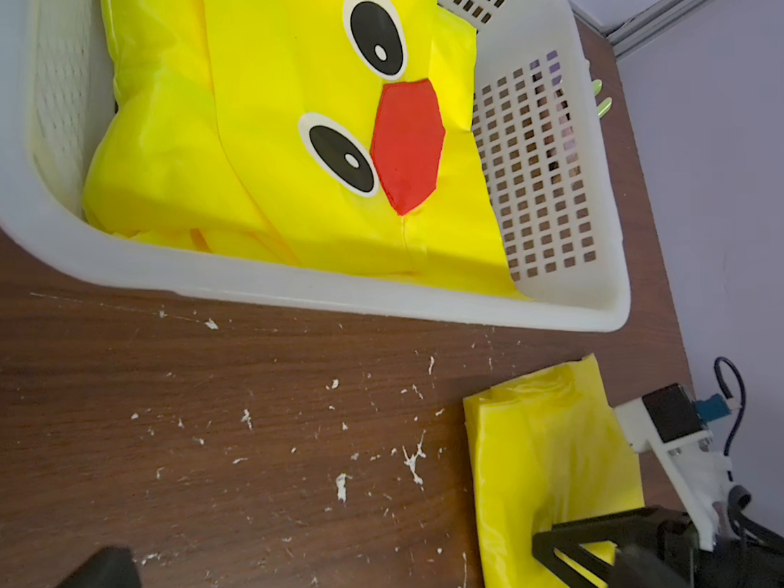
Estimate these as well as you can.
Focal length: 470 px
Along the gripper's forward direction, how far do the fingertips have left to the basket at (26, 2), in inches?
Roughly 3.6 in.

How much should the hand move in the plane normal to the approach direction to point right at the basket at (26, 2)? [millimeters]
To center the basket at (26, 2) on the tool axis, the gripper moves 99 mm to the left and 96 mm up.

